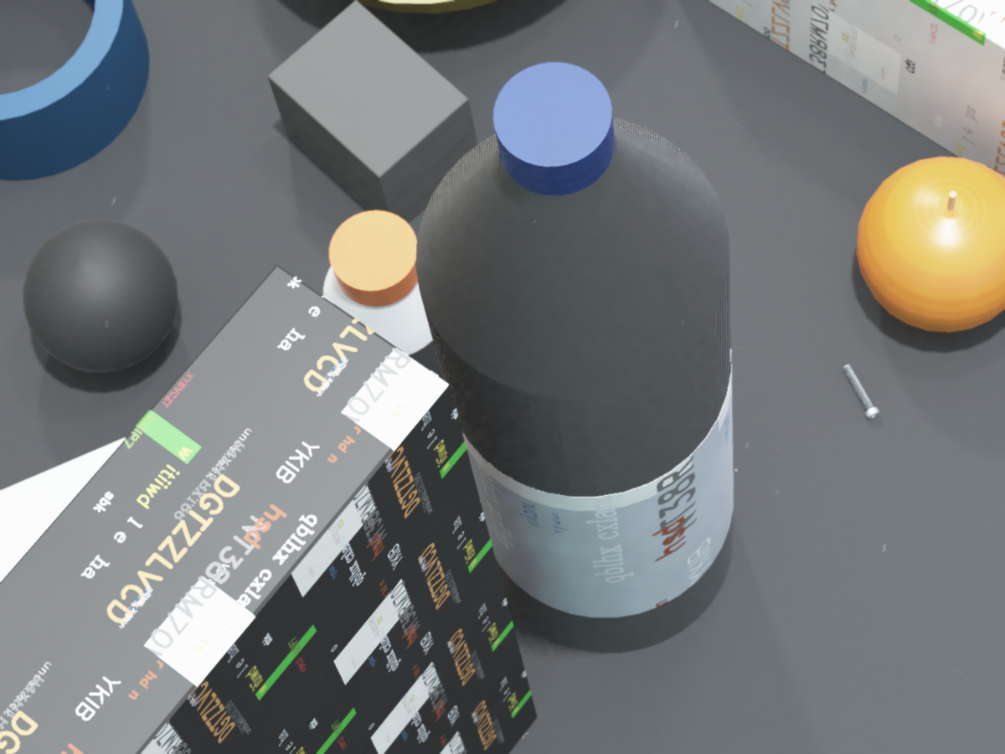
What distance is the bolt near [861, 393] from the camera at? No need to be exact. 96 centimeters
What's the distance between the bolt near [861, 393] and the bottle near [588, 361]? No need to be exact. 27 centimeters
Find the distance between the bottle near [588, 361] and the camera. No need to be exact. 71 centimeters
